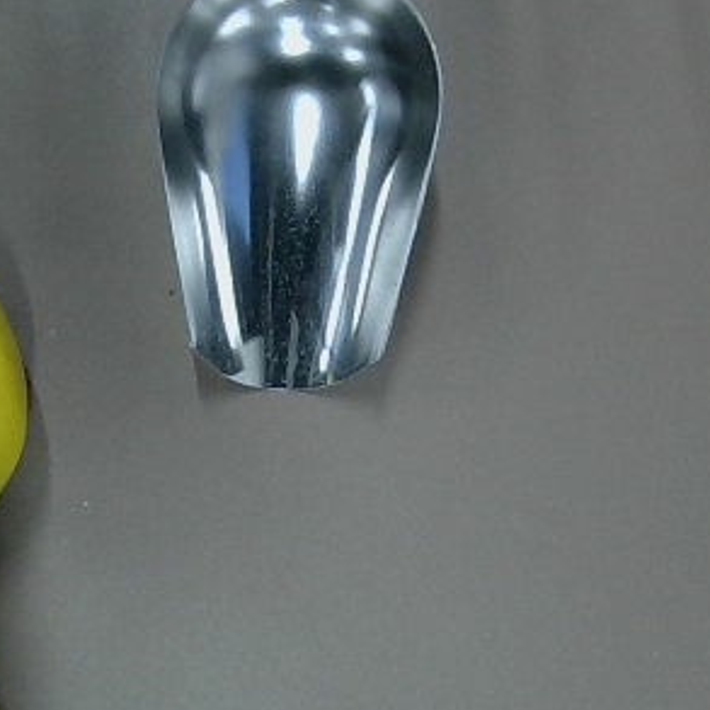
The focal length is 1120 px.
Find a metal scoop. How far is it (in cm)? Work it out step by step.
Location: (299, 86)
Edges: (161, 112), (439, 112)
Size in the image = 439 − 161 = 278 px
Real size ≈ 9.5 cm
Depth = focal length × real size ÷ size in the image = 1120 × 9.5 ÷ 278 = 38.3 cm
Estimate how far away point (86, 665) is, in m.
0.410
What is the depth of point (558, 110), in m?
0.419
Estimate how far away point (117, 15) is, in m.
0.413
